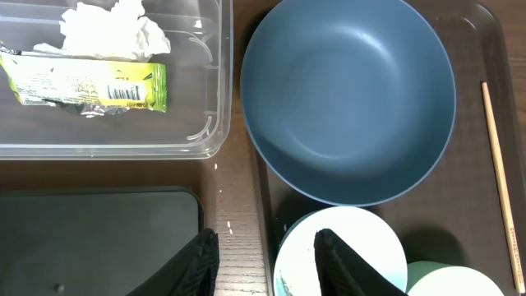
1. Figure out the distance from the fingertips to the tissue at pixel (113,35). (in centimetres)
~22 centimetres
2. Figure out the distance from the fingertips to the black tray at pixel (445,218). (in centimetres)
~29 centimetres
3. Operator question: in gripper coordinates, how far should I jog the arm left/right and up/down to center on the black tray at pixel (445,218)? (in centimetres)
right by 20 centimetres / down by 13 centimetres
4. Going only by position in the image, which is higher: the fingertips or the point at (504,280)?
the fingertips
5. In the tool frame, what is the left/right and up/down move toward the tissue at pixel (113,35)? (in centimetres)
left by 13 centimetres / up by 6 centimetres
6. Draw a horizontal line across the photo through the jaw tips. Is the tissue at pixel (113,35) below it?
no
